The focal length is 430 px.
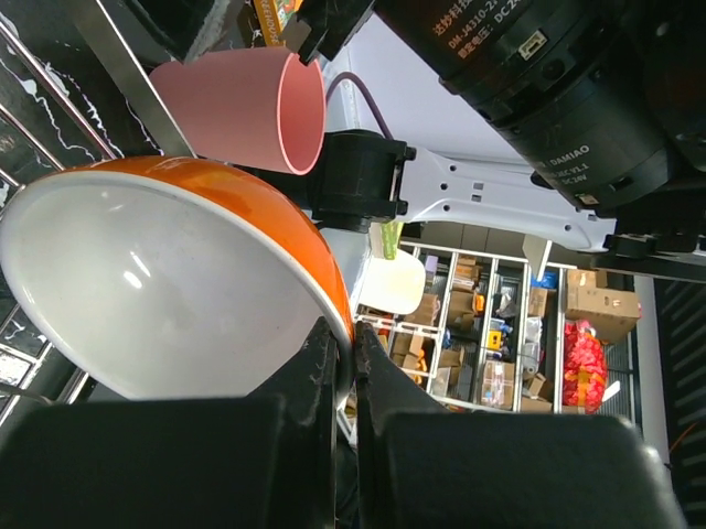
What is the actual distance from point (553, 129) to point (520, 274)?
4.152 metres

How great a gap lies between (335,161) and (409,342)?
11.118ft

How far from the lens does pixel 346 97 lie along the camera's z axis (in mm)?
655

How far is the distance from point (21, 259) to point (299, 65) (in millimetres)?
211

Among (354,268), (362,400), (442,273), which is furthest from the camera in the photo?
(442,273)

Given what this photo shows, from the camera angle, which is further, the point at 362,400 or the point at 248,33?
the point at 248,33

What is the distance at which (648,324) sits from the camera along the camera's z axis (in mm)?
3907

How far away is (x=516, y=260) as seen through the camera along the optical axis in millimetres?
4090

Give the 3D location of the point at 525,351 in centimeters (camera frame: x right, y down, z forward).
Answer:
(147.1, 71.0, 368.6)

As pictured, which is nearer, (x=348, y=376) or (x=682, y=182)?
(x=348, y=376)

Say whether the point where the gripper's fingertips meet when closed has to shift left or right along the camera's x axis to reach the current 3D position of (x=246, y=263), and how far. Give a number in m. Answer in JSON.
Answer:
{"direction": "left", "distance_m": 0.039}

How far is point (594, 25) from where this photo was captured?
11.5cm

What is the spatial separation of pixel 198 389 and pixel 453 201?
0.268 meters

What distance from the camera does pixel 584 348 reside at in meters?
3.673

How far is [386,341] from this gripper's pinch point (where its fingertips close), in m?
3.570

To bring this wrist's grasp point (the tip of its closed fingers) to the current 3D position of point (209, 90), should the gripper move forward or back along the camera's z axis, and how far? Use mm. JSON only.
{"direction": "forward", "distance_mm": 107}

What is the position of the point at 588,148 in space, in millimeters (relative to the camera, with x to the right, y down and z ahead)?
(74, -38, 135)

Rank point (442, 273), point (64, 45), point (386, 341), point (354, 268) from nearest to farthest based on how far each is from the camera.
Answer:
point (64, 45), point (354, 268), point (386, 341), point (442, 273)

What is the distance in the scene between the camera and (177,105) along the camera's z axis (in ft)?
0.876

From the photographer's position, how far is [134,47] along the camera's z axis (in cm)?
26.8

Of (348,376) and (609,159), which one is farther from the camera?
(609,159)

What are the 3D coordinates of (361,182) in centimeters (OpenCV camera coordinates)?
(0.6, -7.3, 36.4)

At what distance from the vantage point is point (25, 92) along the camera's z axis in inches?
8.28

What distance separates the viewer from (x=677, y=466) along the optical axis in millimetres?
3372

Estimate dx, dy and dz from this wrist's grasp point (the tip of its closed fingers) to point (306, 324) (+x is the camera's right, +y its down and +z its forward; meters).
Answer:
(-0.016, 0.001, 0.006)

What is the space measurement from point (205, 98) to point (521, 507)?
278 millimetres
